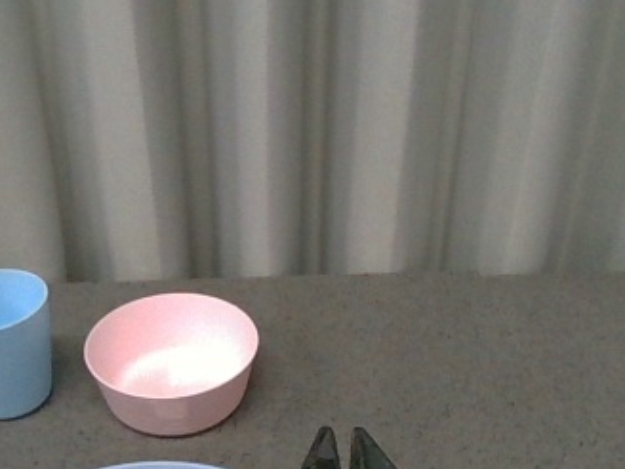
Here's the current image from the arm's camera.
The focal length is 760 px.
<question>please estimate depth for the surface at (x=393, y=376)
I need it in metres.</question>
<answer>That's 0.560 metres.</answer>
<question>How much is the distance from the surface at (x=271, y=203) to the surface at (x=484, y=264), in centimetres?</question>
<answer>roughly 21.2 centimetres</answer>
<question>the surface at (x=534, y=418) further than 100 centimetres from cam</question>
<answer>No</answer>
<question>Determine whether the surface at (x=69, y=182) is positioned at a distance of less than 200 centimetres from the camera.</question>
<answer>Yes</answer>
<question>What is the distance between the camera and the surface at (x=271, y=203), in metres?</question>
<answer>I'd say 0.671 metres.</answer>
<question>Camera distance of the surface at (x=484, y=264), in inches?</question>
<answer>Approximately 28.5 inches.</answer>
